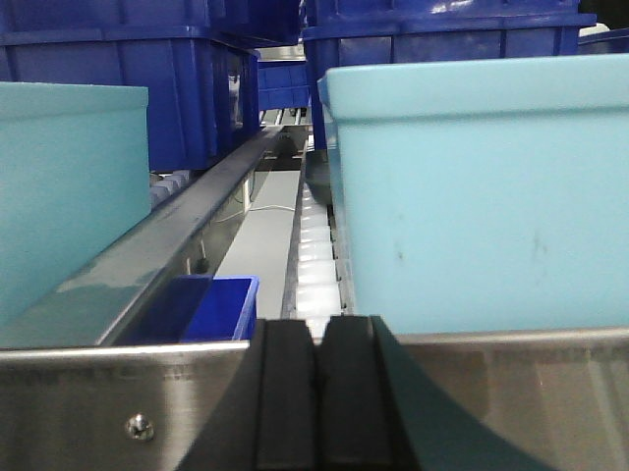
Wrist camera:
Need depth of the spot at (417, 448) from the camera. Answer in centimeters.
~6.6 cm.
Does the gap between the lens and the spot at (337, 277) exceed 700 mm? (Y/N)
N.
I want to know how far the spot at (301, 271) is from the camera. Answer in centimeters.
~33.0 cm.
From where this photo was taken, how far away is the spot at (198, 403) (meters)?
~0.190 m.
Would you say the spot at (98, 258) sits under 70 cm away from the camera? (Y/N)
Y.
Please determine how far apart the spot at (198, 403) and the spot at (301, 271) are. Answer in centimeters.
~15.0 cm.
